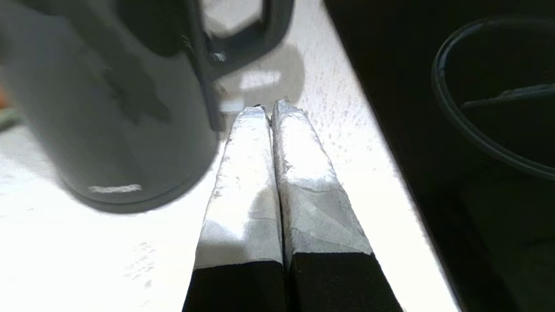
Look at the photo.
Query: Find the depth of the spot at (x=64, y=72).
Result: 0.197 meters
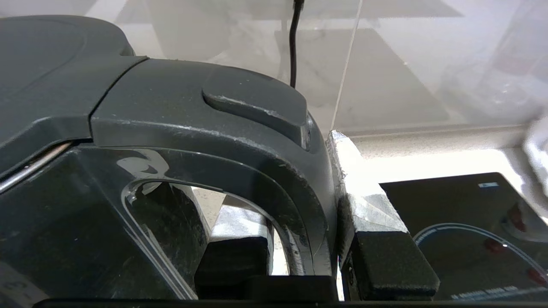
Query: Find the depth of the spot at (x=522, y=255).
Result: 0.369 meters
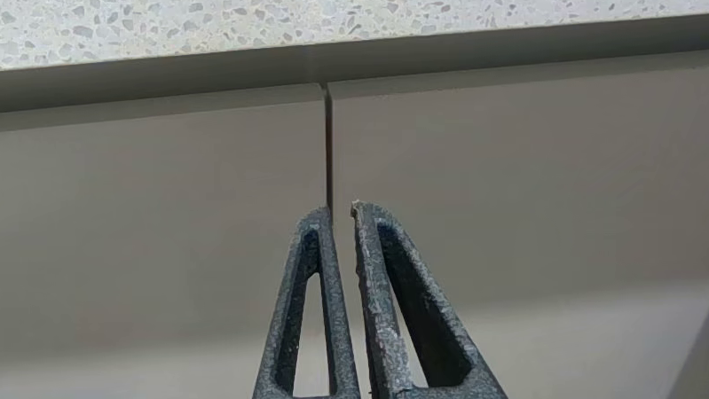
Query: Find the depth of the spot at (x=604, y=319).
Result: 0.381 meters
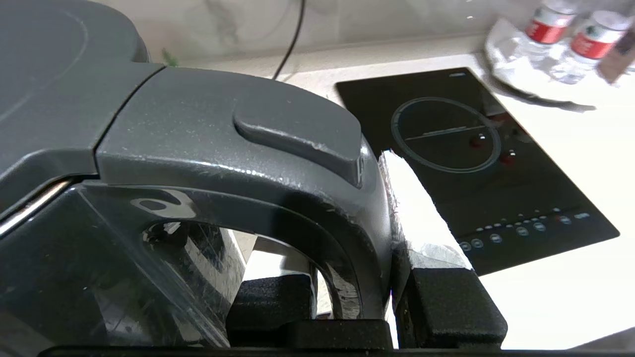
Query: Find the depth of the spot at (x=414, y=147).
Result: 0.550 meters
